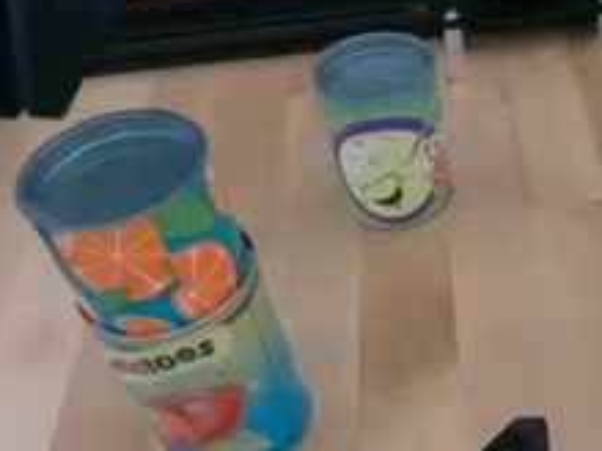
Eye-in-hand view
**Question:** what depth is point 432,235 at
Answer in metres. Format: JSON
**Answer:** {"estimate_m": 0.496}

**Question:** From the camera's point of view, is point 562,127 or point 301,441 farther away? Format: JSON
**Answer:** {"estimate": "point 562,127"}

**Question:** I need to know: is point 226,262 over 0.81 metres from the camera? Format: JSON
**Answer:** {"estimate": false}

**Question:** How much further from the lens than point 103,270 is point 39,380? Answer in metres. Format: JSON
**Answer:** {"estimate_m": 0.156}

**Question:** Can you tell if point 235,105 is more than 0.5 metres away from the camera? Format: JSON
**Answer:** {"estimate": true}

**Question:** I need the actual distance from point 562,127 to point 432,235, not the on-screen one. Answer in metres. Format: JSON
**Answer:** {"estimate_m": 0.122}

